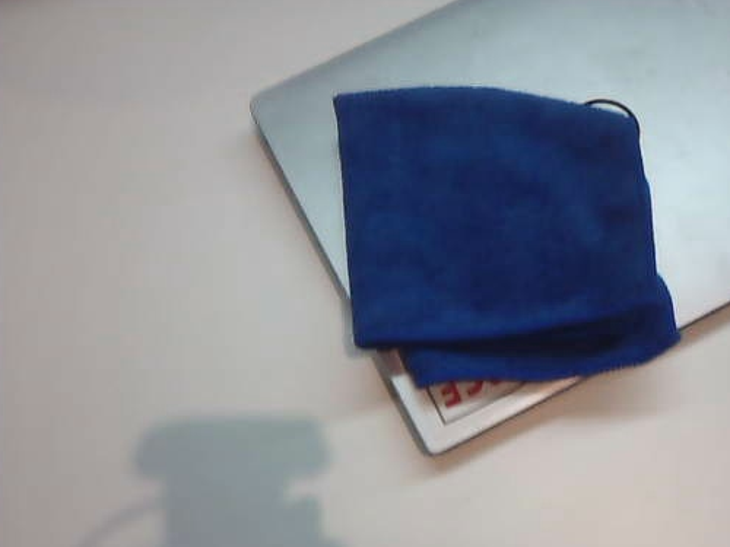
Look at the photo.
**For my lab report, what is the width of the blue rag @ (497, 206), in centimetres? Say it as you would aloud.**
Fourteen centimetres.

